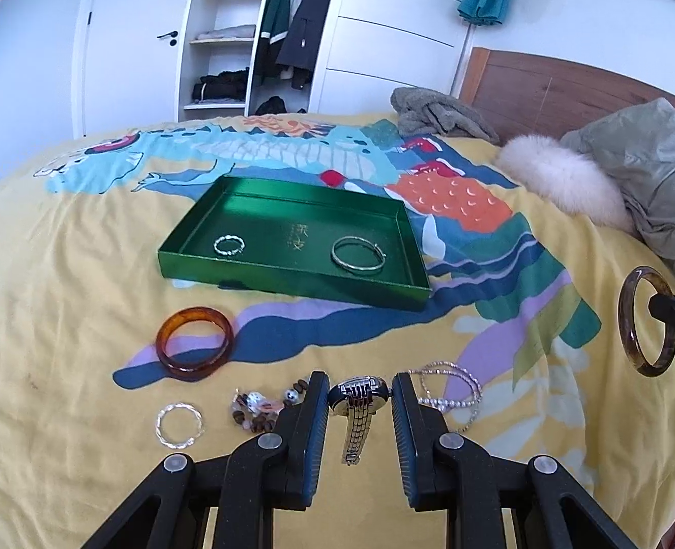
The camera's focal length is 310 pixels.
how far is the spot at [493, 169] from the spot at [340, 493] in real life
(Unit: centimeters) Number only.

63.9

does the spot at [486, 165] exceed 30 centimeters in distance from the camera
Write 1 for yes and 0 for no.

1

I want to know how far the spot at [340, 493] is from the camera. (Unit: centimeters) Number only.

17.9

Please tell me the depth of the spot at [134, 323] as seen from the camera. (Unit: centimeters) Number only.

26.2

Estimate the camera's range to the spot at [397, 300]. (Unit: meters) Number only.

0.329

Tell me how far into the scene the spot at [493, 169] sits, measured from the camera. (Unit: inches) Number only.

22.8

